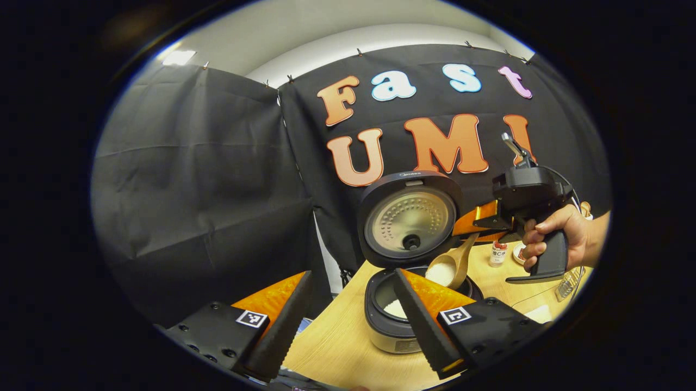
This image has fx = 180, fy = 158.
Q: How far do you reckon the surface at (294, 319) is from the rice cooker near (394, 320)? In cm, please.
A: Approx. 24.1 cm
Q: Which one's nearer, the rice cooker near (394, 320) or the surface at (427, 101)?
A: The rice cooker near (394, 320)
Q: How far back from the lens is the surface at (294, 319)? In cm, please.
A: Approx. 8.4 cm
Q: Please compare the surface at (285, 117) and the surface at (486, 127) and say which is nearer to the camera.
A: The surface at (486, 127)
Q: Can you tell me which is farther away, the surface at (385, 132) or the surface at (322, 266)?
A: The surface at (322, 266)
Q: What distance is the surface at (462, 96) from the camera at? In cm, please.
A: Approx. 58.0 cm
